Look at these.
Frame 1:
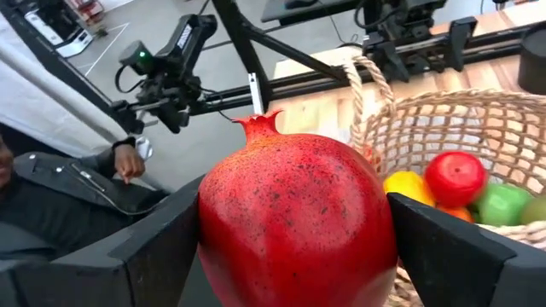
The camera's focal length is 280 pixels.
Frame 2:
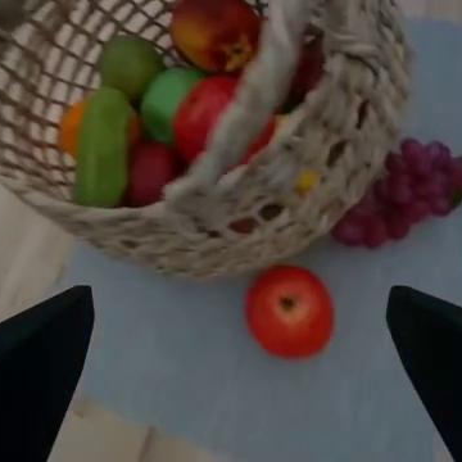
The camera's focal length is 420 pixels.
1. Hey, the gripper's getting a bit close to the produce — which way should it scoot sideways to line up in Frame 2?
Left
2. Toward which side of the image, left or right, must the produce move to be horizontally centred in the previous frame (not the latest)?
Left
